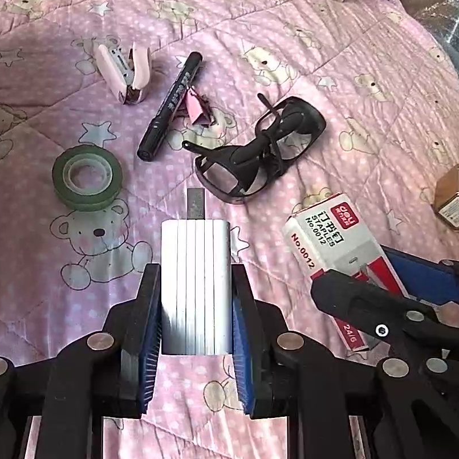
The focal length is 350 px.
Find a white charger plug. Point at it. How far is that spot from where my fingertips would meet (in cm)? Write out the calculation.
Where the fingertips would meet: pixel (192, 275), depth ≈ 13.1 cm
White charger plug: pixel (196, 288), depth ≈ 9.8 cm
Ahead = object depth - fingertip depth = 9.8 - 13.1 = -3.3 cm
Right of the fingertips ≈ 0.1 cm
Down from the fingertips ≈ -0.5 cm
Total distance = √(ahead² + right² + down²) = √((-3.3)² + 0.1² + (-0.5)²) = 3.3 cm
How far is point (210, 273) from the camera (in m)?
0.10
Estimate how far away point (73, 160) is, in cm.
23.3
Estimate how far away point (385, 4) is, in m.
0.65
